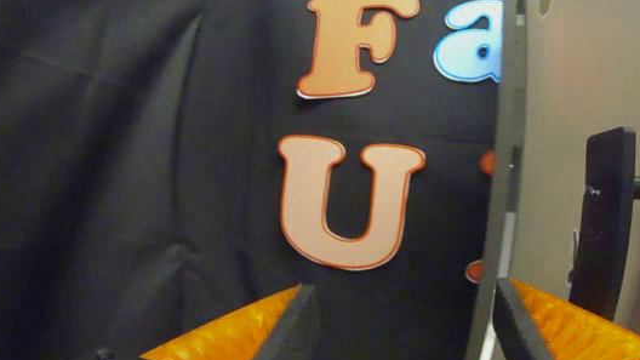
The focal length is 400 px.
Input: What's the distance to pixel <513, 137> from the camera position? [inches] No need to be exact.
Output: 15 inches
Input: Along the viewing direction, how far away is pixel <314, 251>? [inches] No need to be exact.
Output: 36 inches
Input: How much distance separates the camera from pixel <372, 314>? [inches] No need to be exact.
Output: 34 inches
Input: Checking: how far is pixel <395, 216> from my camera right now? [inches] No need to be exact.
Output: 33 inches
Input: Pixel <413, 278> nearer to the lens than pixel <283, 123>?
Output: yep
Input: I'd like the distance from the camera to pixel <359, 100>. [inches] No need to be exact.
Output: 34 inches
